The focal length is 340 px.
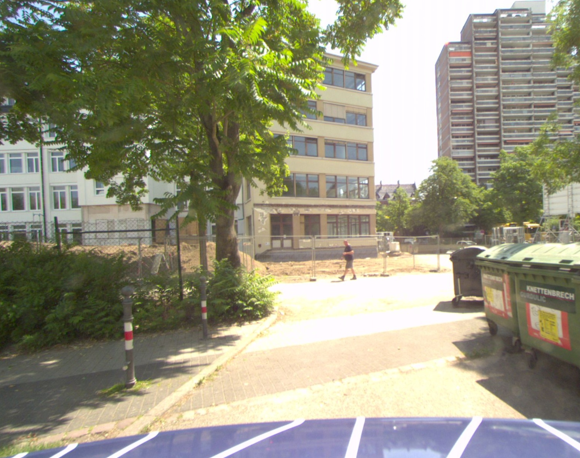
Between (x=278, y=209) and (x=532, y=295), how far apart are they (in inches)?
1251

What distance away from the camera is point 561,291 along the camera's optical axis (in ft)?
9.02

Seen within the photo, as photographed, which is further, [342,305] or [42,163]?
[42,163]

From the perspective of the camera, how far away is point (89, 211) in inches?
1582

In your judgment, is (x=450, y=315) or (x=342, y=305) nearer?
(x=450, y=315)

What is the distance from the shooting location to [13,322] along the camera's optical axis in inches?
233

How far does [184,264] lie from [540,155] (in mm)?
17604

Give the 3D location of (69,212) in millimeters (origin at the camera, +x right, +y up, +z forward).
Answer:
(-23333, 1627, 44517)

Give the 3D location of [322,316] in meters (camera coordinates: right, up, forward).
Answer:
(0.88, -2.09, 8.19)

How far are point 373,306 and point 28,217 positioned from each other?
47703 mm

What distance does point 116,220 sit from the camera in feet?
130

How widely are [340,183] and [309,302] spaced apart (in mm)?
27832

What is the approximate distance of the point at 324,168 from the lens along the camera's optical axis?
3605 cm

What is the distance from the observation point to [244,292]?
24.2 feet

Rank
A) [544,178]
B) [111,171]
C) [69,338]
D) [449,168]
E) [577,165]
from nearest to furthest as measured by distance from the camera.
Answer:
[69,338] → [111,171] → [577,165] → [544,178] → [449,168]

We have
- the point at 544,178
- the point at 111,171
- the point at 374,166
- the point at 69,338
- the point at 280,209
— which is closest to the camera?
the point at 69,338

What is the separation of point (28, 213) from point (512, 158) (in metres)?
54.1

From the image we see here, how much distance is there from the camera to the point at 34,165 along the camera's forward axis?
4572 centimetres

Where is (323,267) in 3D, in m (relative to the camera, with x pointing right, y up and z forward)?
(2.58, -2.59, 23.32)

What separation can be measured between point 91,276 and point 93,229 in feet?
120

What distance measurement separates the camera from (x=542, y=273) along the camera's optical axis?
3079 mm

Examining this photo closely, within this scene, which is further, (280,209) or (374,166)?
(374,166)

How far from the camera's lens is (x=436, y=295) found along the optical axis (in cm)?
999
